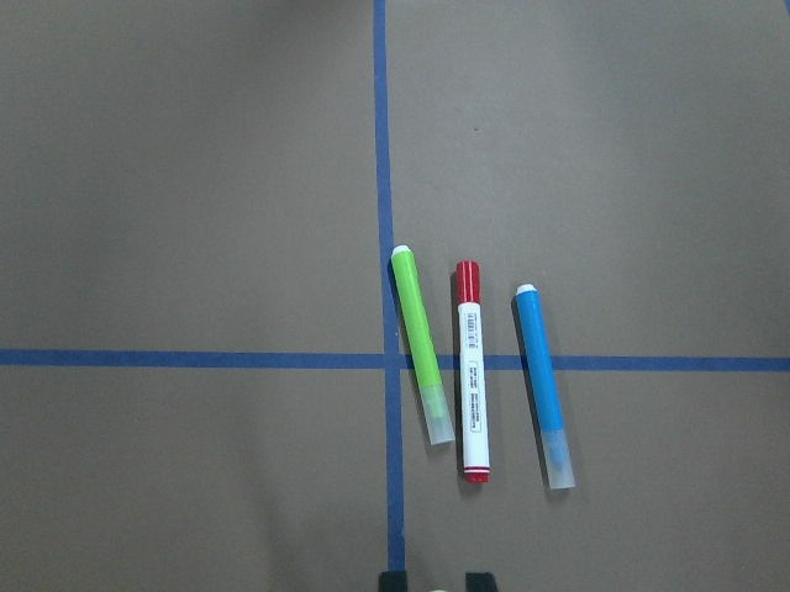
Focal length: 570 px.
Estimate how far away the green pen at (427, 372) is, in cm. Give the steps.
True size ≈ 13.3 cm
Opposite edges: (399, 245), (443, 442)
Apparent size = √((443 - 399)² + (442 - 245)²) = 202 px
Distance = focal length × true size / apparent size = 570 × 13.3 / 202 = 37.5 cm
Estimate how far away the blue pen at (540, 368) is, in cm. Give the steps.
True size ≈ 13.3 cm
Opposite edges: (524, 284), (563, 488)
Apparent size = √((563 - 524)² + (488 - 284)²) = 208 px
Distance = focal length × true size / apparent size = 570 × 13.3 / 208 = 36.4 cm
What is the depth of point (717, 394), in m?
0.394
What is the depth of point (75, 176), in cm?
39.4
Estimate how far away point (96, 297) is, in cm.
36.5
